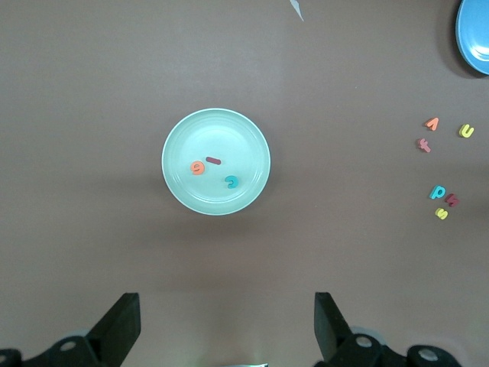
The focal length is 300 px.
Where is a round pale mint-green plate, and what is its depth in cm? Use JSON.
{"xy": [219, 134], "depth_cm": 54.8}
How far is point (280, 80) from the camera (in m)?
0.547
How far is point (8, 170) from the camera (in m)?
0.522
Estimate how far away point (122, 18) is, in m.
0.490
